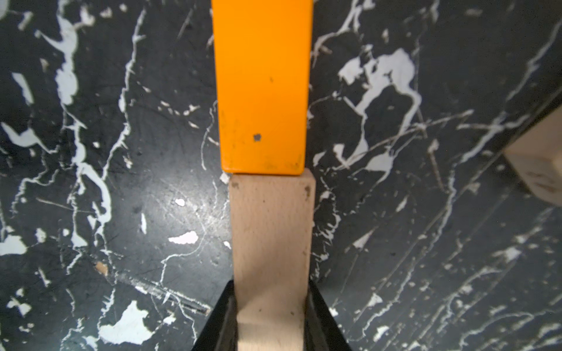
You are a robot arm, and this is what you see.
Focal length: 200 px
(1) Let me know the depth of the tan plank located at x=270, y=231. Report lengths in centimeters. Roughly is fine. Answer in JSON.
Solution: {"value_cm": 7}
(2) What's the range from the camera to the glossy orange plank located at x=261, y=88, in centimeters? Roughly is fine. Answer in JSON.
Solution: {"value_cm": 6}
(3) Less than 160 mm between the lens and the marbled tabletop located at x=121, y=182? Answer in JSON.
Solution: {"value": true}
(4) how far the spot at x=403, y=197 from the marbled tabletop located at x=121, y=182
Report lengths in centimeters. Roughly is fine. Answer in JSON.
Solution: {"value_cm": 12}
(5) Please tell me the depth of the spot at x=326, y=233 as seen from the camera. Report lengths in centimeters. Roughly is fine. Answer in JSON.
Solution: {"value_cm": 9}
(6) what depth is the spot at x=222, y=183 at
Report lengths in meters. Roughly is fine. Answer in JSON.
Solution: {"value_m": 0.09}
